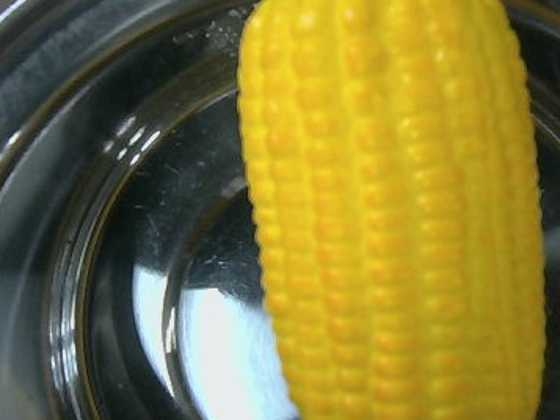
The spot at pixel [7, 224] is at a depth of 18.8cm.
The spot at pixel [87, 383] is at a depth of 23.2cm.
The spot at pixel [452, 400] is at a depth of 11.6cm.
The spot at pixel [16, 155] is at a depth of 17.9cm.
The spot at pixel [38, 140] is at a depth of 18.2cm.
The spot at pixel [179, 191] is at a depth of 24.1cm.
